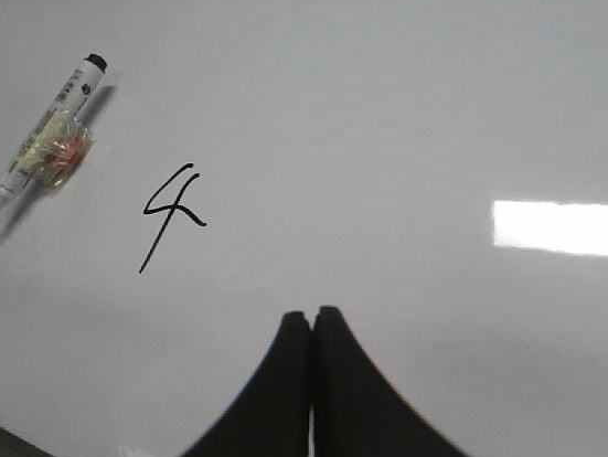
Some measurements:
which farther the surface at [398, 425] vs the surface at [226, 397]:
surface at [226, 397]
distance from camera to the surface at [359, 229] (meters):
0.259
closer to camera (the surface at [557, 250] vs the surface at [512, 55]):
surface at [557, 250]
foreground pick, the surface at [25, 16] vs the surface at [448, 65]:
surface at [448, 65]
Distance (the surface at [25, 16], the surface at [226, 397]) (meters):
0.444
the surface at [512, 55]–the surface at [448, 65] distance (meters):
0.031
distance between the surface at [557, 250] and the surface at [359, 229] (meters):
0.087
